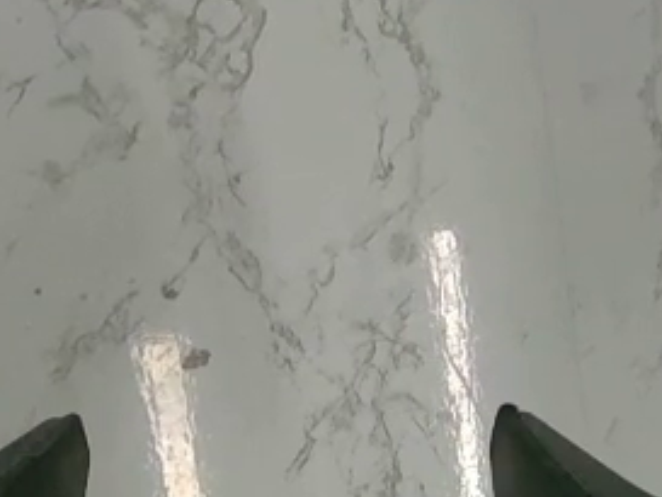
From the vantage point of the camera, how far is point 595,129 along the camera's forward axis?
1.373 ft

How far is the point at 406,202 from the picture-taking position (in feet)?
1.219

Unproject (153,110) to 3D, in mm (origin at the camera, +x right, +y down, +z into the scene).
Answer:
(-61, -47, 328)

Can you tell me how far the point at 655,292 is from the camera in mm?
429

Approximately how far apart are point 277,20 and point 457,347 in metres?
0.143

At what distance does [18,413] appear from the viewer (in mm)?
298

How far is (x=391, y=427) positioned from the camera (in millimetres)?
361

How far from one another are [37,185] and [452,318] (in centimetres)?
16.7

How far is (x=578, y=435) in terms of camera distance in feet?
1.320

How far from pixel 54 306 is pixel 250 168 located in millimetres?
86

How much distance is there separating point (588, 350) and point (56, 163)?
0.233 metres

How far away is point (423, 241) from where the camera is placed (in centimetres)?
37.4

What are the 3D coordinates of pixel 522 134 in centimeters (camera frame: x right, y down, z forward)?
(7.9, -4.6, 40.0)

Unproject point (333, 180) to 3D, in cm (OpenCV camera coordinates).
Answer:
(0.1, -2.5, 35.8)

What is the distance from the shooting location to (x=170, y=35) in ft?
1.093

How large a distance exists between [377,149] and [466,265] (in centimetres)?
6.0

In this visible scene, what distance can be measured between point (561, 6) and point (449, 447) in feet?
0.632

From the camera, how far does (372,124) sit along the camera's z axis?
0.368 metres
